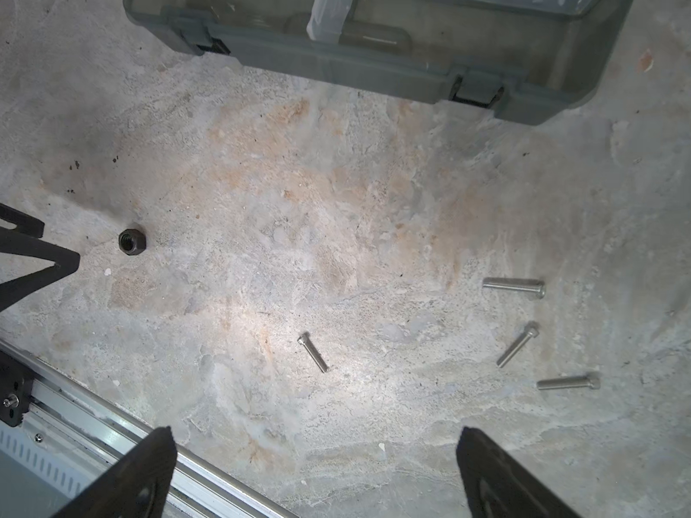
Could you tell me how far to the left or right the thin screw at pixel (x=517, y=285) is from the fingers, in m? Tell me briefly. 0.144 m right.
How far away along the pointing direction is the thin screw at pixel (x=517, y=285) from the gripper fingertips, in m? Tell me briefly. Estimated 0.115 m.
